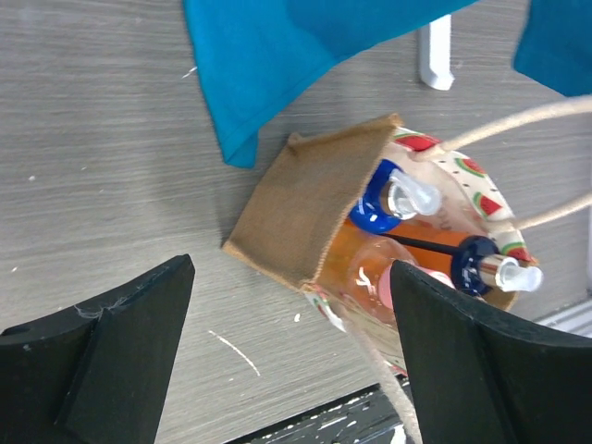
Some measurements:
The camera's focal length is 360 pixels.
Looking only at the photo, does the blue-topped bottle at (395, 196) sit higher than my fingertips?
Yes
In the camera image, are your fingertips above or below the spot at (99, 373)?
Above
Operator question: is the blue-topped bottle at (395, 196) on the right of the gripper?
Yes
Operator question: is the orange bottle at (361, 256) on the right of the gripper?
Yes
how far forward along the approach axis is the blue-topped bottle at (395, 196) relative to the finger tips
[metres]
0.080 metres
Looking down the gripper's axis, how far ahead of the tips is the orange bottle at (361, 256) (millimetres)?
48 millimetres
